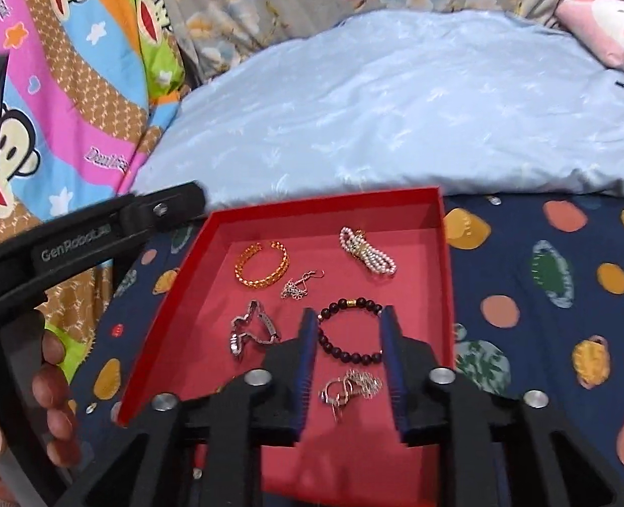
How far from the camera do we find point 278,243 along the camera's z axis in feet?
1.06

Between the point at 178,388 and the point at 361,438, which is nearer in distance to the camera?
the point at 361,438

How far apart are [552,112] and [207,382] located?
0.52 metres

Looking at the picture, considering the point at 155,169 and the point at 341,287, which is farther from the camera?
the point at 155,169

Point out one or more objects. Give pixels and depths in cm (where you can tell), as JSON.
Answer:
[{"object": "light blue pillow", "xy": [422, 104], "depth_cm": 38.8}, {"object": "silver chain bracelet", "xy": [251, 331]}, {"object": "pink plush", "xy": [623, 29]}, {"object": "dark bead bracelet", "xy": [349, 331]}, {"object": "gold bangle", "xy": [262, 263]}, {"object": "pearl bracelet", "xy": [369, 253]}]

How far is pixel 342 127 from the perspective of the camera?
15.70 inches

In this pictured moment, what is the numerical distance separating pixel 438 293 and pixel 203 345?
21.7 cm

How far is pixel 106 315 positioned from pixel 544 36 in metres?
1.17

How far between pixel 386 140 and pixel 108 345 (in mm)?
429

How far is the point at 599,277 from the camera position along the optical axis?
7.17 inches

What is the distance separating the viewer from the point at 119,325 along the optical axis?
34.0 cm

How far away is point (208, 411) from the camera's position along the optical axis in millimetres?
72

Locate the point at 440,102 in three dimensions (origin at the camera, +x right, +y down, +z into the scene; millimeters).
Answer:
(180, -218, 383)

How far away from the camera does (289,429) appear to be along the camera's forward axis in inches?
2.60

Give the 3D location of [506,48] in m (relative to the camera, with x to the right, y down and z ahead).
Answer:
(0.451, -0.494, 0.516)

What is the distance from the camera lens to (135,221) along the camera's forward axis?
0.361 feet

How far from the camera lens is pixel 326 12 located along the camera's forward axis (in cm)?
79.0

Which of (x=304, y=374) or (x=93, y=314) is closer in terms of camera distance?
(x=304, y=374)
